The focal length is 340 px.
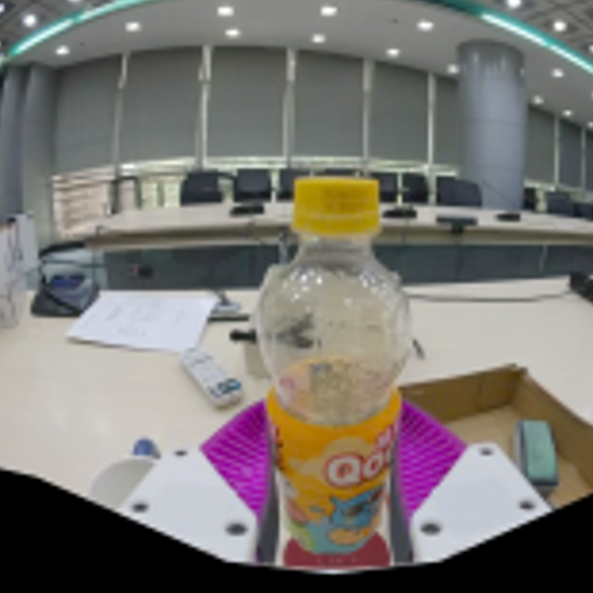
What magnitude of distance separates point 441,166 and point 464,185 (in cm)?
312.8

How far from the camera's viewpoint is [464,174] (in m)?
3.862

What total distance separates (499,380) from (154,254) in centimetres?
188.8

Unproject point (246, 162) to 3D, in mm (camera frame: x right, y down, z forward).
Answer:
(-814, -2064, 4894)

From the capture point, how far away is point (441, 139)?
5425 millimetres

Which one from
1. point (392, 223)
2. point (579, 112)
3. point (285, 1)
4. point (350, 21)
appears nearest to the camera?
point (392, 223)

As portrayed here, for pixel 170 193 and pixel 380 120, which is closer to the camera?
pixel 170 193

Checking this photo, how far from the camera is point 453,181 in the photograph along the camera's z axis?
119.69 inches

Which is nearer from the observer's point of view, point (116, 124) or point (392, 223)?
point (392, 223)

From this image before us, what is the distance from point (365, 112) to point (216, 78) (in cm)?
256.5

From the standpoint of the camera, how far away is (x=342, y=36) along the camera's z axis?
3653mm

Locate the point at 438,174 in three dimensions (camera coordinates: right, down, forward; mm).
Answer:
(2680, -2331, 5684)

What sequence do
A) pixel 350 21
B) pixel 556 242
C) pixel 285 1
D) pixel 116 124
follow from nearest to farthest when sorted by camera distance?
pixel 556 242 → pixel 285 1 → pixel 350 21 → pixel 116 124

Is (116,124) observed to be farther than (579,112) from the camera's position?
No

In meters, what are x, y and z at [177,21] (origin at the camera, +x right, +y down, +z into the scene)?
(-1.628, -3.343, 2.864)

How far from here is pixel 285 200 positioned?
489.8 cm

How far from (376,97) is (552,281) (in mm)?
5304

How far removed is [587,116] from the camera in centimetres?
449.2

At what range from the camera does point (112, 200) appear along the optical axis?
4.534 meters

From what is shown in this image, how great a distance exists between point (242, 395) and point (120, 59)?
5.726 metres

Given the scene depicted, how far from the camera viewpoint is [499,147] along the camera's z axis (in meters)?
3.341

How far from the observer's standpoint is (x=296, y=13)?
2.944 meters

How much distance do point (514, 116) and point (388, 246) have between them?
127.28 inches
